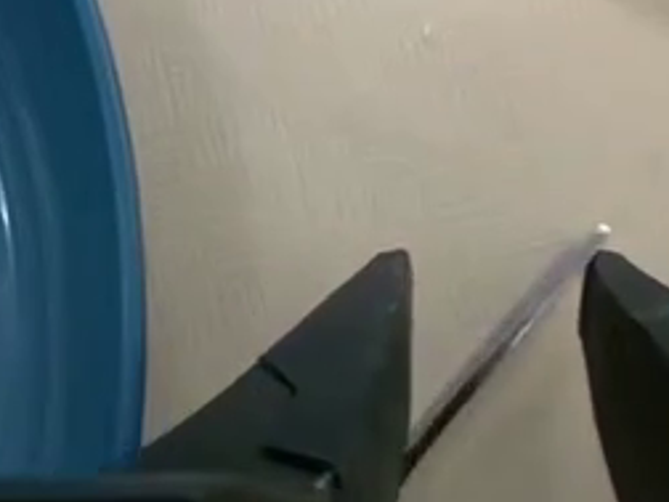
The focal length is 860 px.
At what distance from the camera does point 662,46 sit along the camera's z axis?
0.13 meters

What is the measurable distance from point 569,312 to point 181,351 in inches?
2.26

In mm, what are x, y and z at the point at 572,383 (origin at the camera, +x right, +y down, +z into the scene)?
(35, 19, 124)

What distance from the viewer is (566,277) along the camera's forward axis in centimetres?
12.6

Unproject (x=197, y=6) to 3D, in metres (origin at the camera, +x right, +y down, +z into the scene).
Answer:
(-0.022, -0.040, 0.140)

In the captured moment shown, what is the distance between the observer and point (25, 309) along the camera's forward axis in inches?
5.01

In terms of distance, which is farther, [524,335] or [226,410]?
[524,335]

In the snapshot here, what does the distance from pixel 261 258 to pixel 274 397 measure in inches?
2.50

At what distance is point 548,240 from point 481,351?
0.063ft

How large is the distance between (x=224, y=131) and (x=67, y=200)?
0.03 meters

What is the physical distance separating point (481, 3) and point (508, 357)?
0.06 meters

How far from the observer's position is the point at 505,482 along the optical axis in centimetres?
12.4

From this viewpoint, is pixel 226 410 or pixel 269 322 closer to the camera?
pixel 226 410

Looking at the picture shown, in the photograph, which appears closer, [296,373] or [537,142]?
[296,373]

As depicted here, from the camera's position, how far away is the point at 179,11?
0.14 m

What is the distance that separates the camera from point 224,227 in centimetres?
13.5

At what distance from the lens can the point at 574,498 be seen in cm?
12.2

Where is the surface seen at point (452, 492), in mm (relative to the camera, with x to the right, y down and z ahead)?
(17, 34, 124)

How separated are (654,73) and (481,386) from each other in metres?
0.06

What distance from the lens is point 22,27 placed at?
0.13m

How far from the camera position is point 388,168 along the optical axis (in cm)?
13.2
